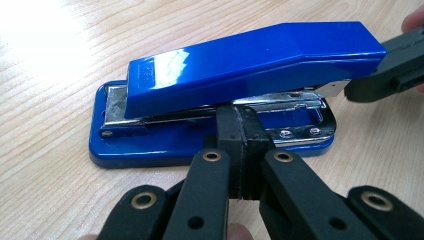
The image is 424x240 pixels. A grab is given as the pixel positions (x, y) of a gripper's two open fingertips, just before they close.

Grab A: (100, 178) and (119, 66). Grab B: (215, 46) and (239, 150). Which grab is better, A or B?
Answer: B

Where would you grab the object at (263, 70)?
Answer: [[181, 40], [290, 159]]

